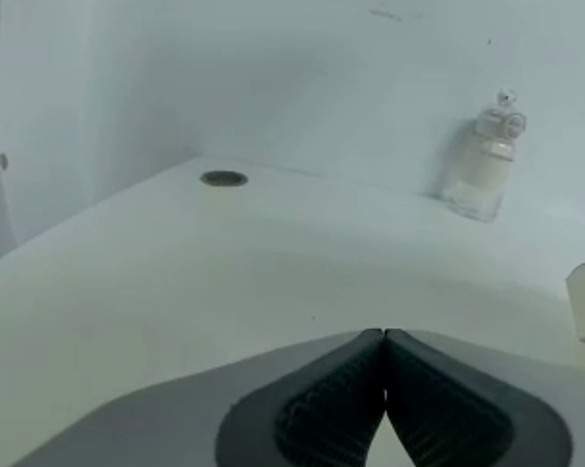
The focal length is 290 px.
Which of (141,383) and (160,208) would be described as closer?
(141,383)

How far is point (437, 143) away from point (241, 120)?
0.321m

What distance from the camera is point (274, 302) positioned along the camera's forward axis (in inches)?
8.49

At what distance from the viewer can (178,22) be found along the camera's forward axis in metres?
0.410

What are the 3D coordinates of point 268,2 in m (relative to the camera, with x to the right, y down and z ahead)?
(-0.057, -0.337, 0.364)

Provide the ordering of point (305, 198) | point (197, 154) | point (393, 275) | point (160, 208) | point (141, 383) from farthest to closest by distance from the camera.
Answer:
point (197, 154) > point (305, 198) > point (160, 208) > point (393, 275) > point (141, 383)

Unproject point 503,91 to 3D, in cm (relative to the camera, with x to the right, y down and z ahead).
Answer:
(28.9, -20.1, 30.4)

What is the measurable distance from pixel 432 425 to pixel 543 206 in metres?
0.537

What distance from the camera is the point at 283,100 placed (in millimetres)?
431

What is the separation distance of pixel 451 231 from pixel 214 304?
11.48 inches

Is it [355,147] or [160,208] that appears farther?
[355,147]

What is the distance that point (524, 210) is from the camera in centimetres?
41.2

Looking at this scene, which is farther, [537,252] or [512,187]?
[512,187]

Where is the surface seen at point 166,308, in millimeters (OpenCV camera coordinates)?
(-85, 50, 200)

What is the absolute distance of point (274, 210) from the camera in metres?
0.349

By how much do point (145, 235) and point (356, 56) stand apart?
1.167 feet

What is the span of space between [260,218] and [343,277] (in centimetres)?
12.4

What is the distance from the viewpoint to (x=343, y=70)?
38.5 centimetres

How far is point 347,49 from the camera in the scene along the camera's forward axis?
369 mm

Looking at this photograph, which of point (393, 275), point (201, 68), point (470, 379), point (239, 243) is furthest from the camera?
point (201, 68)

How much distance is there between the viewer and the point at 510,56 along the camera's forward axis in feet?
0.987

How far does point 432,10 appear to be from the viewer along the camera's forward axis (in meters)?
0.307

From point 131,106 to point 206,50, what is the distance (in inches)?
7.18
